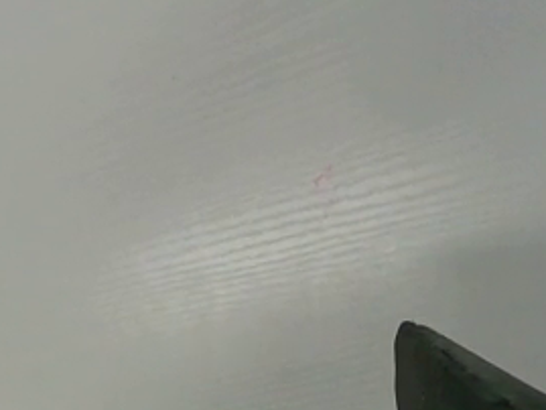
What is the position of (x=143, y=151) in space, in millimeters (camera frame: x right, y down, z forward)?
(-53, -22, 326)

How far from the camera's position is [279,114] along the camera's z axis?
0.300m

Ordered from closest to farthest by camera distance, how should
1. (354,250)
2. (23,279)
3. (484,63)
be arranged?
(484,63)
(354,250)
(23,279)

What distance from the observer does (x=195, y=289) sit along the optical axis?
31.7cm

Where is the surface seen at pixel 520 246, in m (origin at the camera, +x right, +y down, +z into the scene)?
(0.078, 0.014, 0.265)

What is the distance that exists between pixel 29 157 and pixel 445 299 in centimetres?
19.2

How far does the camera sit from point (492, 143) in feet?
0.878

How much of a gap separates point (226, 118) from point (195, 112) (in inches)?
0.54

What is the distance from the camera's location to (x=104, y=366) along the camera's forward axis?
0.338 metres

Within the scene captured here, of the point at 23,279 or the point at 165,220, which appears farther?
the point at 23,279

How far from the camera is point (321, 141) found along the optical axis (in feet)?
0.960

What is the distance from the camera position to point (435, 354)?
0.127 metres

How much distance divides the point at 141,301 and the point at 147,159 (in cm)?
5.9

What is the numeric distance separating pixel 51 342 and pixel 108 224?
63mm

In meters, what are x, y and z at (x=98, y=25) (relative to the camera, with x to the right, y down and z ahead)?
(-0.073, -0.075, 0.334)

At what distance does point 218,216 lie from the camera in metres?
0.312

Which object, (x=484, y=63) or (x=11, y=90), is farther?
(x=11, y=90)

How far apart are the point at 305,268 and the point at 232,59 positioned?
8.4 centimetres

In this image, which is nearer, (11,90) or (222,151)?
(222,151)

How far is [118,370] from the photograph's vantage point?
13.18 inches

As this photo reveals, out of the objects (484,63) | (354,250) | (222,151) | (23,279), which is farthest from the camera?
(23,279)

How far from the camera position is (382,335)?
28.5 cm

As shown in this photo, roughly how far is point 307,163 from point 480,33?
0.072m
